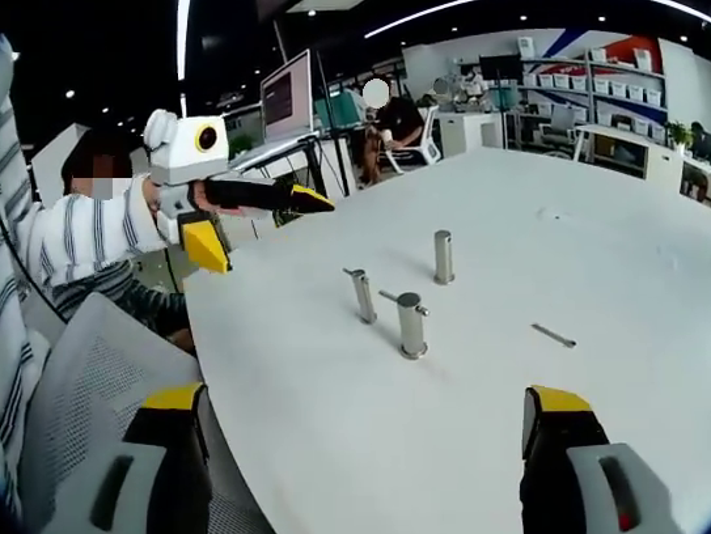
Tell me how far into the scene pixel (x=236, y=237) sits, measured from the camera.
212.7 cm.
Give me the range from the camera to pixel (x=354, y=312).
32.1 cm.
How far is pixel (x=510, y=340) from where the picture was taken?
23.3 cm.
distance camera pixel (x=478, y=299)
29.3 cm.
What's the difference between how far pixel (x=458, y=92) is and how far pixel (x=345, y=302) is from the camera?
344.3 cm.
I want to know how far pixel (x=537, y=376) is from the camera.
19.0 cm.
How far is pixel (x=345, y=302) located from pixel (x=478, y=299)?
16.0 cm.
If I drew a straight line from pixel (x=510, y=340) to pixel (x=537, y=376), how long would it be?
4.9 cm.
